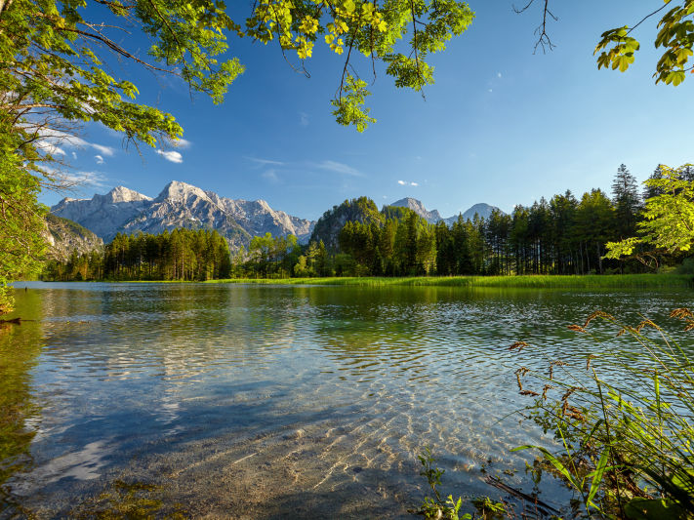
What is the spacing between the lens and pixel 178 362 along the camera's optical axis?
34.5 feet

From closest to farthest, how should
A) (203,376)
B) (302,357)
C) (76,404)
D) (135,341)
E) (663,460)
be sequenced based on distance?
(663,460) < (76,404) < (203,376) < (302,357) < (135,341)

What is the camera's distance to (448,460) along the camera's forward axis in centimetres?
455

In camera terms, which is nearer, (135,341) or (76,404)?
(76,404)

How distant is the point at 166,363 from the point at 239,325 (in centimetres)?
828

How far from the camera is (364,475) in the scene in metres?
4.25

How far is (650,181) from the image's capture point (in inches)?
357

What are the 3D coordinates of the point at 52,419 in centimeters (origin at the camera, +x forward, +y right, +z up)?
(626, -561, -305)

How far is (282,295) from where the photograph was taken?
1776 inches

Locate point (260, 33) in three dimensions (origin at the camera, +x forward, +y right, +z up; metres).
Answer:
(4.06, -1.09, 2.88)

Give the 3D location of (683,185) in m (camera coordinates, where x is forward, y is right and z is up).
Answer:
(7.34, 8.24, 1.80)

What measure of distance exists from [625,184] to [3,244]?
9638cm

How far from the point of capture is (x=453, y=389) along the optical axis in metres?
7.63

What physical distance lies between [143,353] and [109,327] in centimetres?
846

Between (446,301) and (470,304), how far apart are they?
3.19 metres

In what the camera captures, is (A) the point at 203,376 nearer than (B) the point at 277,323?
Yes

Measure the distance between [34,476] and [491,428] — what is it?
22.4 ft

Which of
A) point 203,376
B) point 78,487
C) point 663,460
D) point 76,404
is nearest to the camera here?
point 663,460

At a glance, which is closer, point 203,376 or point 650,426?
point 650,426

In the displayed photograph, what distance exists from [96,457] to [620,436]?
7136mm

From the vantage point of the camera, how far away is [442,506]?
3449mm

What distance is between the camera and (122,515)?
355cm

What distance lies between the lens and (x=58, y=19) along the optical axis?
581 cm
